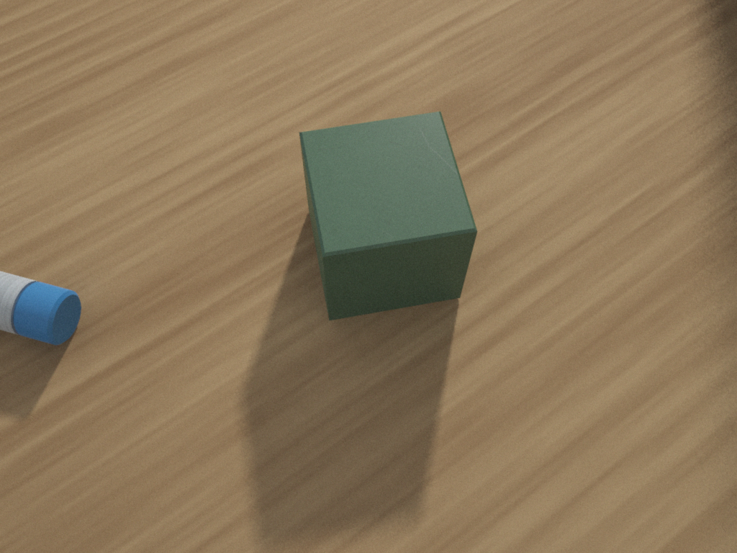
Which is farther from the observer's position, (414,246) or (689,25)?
(689,25)

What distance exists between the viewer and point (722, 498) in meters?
0.20

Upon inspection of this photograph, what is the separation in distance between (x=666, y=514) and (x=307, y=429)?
0.10 meters

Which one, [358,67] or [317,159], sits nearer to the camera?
[317,159]

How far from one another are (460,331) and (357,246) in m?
0.05

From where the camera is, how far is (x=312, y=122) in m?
0.26

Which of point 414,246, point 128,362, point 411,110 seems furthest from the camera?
point 411,110

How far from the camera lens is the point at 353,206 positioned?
19.3 centimetres

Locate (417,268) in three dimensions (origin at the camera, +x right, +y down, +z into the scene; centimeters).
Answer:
(1.3, -0.2, 20.2)

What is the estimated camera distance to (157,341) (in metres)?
0.22

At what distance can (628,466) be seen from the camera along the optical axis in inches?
7.95

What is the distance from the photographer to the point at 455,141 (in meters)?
0.25

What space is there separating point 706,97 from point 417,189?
13.4 centimetres

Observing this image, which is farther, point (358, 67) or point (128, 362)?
point (358, 67)

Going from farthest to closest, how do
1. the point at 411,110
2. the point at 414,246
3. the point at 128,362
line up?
the point at 411,110, the point at 128,362, the point at 414,246

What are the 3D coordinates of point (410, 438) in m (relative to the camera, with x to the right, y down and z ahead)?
(0.012, 0.045, 0.205)

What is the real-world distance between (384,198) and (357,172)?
11 mm

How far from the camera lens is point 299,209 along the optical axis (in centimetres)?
24.1

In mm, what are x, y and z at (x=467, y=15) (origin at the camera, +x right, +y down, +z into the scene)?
(38, -100, 282)

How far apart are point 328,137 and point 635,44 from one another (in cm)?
14.1

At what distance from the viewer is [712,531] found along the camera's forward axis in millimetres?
194

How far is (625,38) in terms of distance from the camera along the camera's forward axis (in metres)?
0.28
